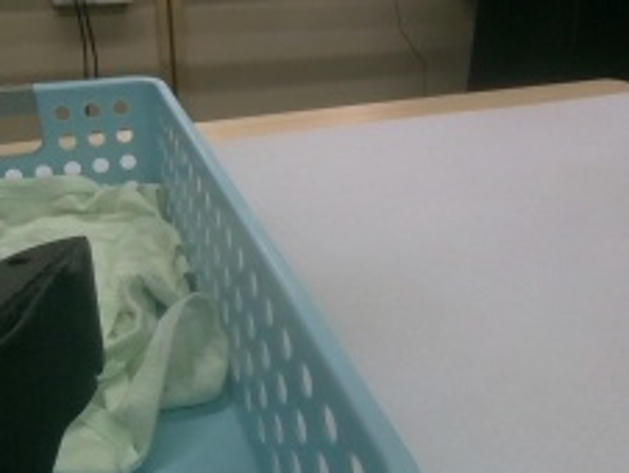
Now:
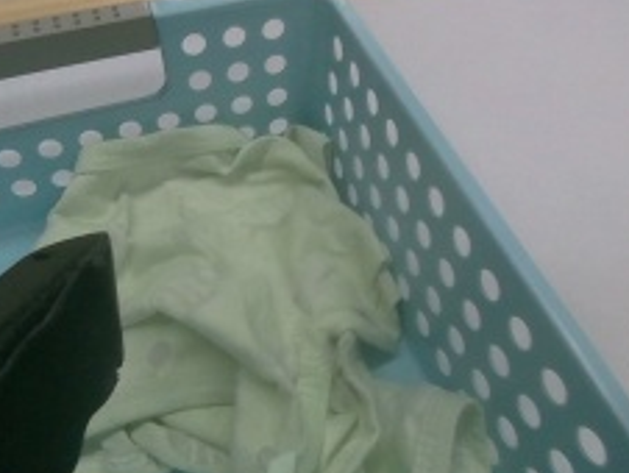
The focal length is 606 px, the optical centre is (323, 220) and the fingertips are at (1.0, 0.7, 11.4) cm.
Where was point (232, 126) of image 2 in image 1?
[93, 180]
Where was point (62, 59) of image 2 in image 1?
out of view
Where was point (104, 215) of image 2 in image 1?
out of view
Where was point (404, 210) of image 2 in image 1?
[201, 229]
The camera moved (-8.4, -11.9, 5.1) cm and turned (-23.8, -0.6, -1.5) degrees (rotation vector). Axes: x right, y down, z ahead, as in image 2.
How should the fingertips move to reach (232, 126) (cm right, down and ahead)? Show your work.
Same point in image 1: (93, 180)
Lens distortion: small
Corrected for the turn = (93, 180) rotated by (23.8, 0.6, 1.5) degrees = (76, -103)
Parallax in y = -103 - 126 = -229 px
Pixels from centre = -103 - 220 = -323 px
Depth = (focal length * move down - pixels from centre * move ahead) / parallax = (606 * (-11.9) - (-323) * 5.1) / (-229) = (-7211.4 - (-1647.3)) / (-229) = -5564.1 / (-229) = 24.3 cm
Right of the camera = (x - centre x) * depth / focal length = (232 - 323) * 24.3 / 606 = -3.6 cm
Down from the camera = (y - centre y) * depth / focal length = (126 - 220) * 24.3 / 606 = -3.8 cm
From the fingertips = (right, down, depth) - fingertips = (-3.6, -3.8, 24.3) - (1.0, 0.7, 11.4) = (-4.6, -4.5, 12.9) cm
Would the fingertips close on that exact spot? no
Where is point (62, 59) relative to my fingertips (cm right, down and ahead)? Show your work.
Same point in image 1: out of view, so can't triangulate
Estimated depth: about 20.1 cm
Right of the camera = (x - centre x) * depth / focal length = (62 - 323) * 20.1 / 606 = -8.7 cm
Down from the camera = (y - centre y) * depth / focal length = (59 - 220) * 20.1 / 606 = -5.3 cm
From the fingertips = (right, down, depth) - fingertips = (-8.7, -5.3, 20.1) - (1.0, 0.7, 11.4) = (-9.7, -6.0, 8.7) cm
Would the fingertips close on that exact spot? no
